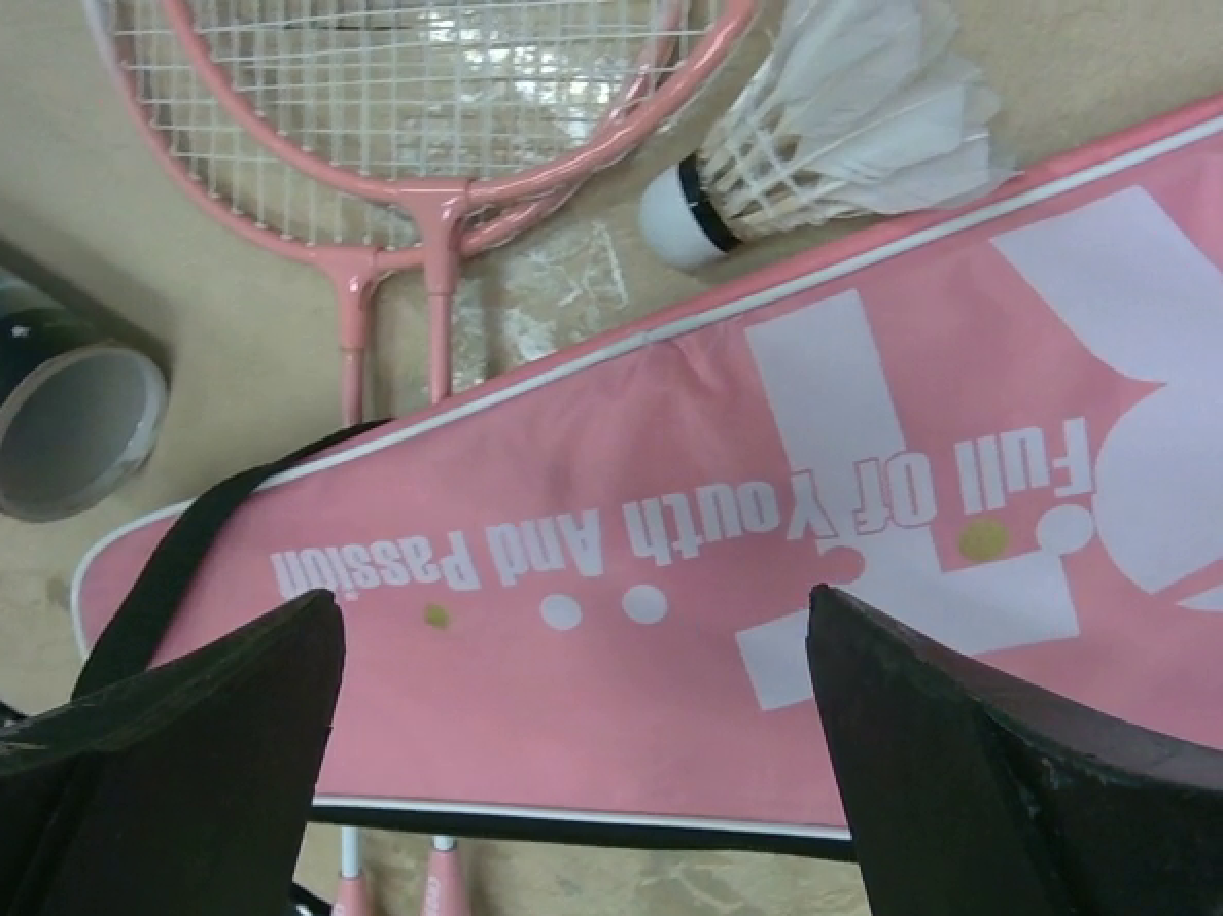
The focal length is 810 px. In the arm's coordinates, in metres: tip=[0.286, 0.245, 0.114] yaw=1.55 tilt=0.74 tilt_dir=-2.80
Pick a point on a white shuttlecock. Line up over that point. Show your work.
White shuttlecock: pixel (863, 118)
Where the gripper would land: (653, 527)
Error right in the picture ≈ 0.046 m
Error up in the picture ≈ 0.092 m
Picture right, in the arm's axes = (cos(yaw), sin(yaw)) = (cos(1.55), sin(1.55)) = (0.021, 1.000)
Picture up, in the arm's axes = (-sin(yaw), cos(yaw)) = (-1.000, 0.021)
Move = error right · picture right + error up · picture up = 0.046 · (0.021, 1.000) + 0.092 · (-1.000, 0.021) = (-0.091, 0.048) m
Goal = tip + move = (0.286, 0.245) + (-0.091, 0.048) = (0.195, 0.293) m
Length of the move = √((-0.091)² + 0.048²) = 0.103 m
Lined up before moving (within 0.02 m)? 0.103 ≥ 0.02, so no
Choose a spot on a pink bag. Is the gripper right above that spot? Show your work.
Pink bag: pixel (946, 416)
Where the gripper would land: (653, 527)
Error right in the picture ≈ 0.068 m
Error up in the picture ≈ 0.030 m
Picture right, in the arm's axes = (cos(yaw), sin(yaw)) = (cos(1.55), sin(1.55)) = (0.021, 1.000)
Picture up, in the arm's axes = (-sin(yaw), cos(yaw)) = (-1.000, 0.021)
Move = error right · picture right + error up · picture up = 0.068 · (0.021, 1.000) + 0.030 · (-1.000, 0.021) = (-0.029, 0.069) m
Goal = tip + move = (0.286, 0.245) + (-0.029, 0.069) = (0.257, 0.314) m
Length of the move = √((-0.029)² + 0.069²) = 0.075 m
Lined up (within 0.02 m)? 0.075 ≥ 0.02, so no
